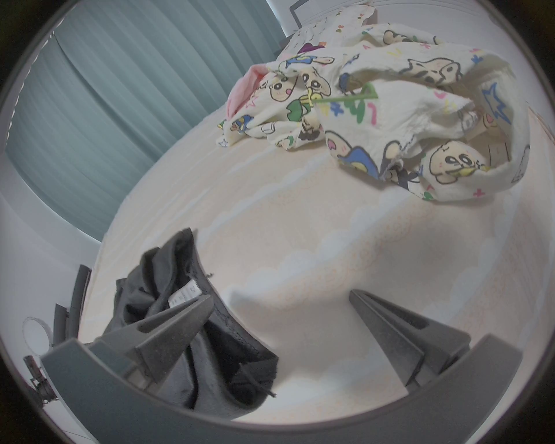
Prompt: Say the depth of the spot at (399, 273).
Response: 7 cm

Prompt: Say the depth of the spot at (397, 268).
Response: 7 cm

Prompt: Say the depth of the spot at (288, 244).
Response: 11 cm

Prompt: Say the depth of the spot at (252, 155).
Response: 20 cm

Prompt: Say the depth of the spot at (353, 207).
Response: 10 cm

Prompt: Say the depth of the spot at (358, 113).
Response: 6 cm

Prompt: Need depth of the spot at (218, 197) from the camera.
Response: 18 cm

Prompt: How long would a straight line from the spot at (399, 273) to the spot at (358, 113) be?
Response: 9 cm

